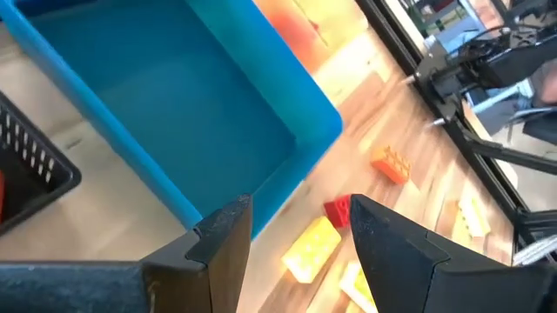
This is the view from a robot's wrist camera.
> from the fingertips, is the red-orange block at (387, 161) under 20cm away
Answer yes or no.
No.
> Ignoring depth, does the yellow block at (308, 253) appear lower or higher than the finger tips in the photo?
Lower.
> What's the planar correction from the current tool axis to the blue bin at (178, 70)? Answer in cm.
left by 11.5, up by 4.2
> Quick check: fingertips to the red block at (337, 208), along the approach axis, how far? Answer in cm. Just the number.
18.8
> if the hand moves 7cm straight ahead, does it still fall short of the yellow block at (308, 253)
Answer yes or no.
Yes.
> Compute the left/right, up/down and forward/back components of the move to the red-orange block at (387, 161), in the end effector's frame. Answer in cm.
right by 14.3, down by 8.6, forward by 28.4
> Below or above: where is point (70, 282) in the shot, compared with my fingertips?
Below.
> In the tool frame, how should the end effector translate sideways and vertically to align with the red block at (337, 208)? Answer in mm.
right by 54, down by 107
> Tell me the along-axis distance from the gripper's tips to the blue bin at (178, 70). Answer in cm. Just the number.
20.3
